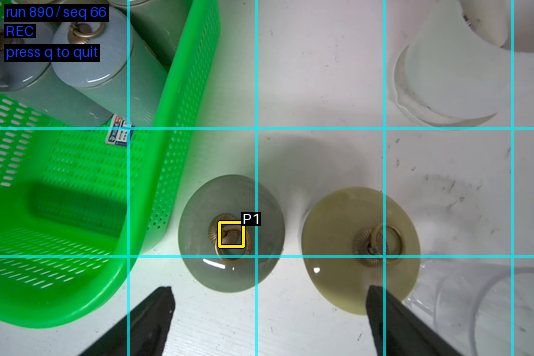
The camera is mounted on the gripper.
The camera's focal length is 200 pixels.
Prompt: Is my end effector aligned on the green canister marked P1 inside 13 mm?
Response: No

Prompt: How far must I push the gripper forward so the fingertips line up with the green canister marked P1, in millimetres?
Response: 45 mm

